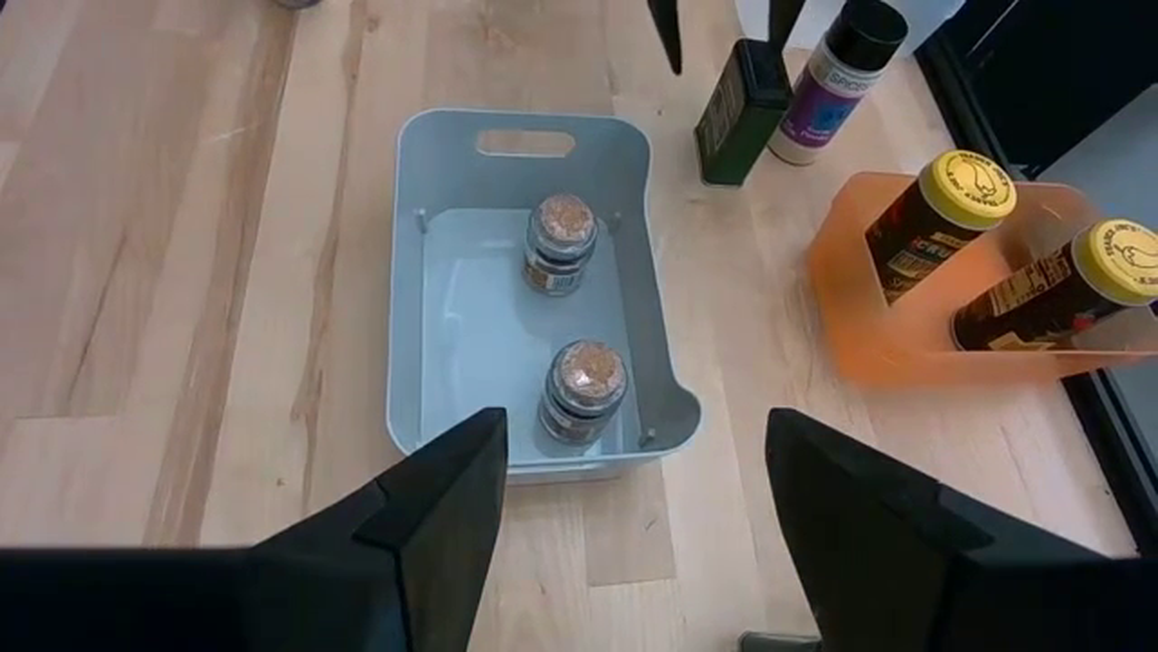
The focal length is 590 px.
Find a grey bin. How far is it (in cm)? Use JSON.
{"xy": [480, 332], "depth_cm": 34.8}
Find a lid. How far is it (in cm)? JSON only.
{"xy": [967, 183], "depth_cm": 31.3}
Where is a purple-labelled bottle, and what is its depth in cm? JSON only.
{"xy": [865, 33], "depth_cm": 36.0}
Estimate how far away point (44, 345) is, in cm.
30.3
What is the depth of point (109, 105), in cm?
37.2
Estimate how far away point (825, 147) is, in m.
0.470
